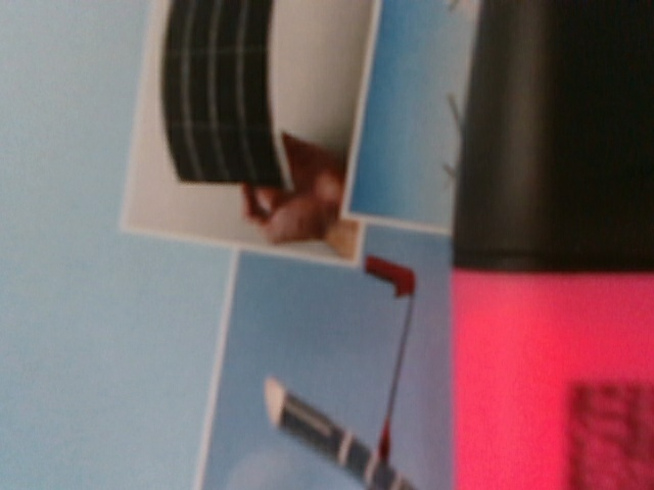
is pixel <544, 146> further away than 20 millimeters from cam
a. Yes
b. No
a.
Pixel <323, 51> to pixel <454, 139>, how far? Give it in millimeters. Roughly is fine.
16 millimeters
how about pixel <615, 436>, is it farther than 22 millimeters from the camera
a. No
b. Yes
b.
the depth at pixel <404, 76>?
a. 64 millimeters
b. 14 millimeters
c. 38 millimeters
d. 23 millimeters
a.
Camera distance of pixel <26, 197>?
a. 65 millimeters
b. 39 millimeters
a.
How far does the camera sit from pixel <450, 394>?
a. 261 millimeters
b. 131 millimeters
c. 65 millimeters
c.
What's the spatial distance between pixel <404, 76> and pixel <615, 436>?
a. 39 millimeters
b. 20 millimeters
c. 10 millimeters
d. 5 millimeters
a.
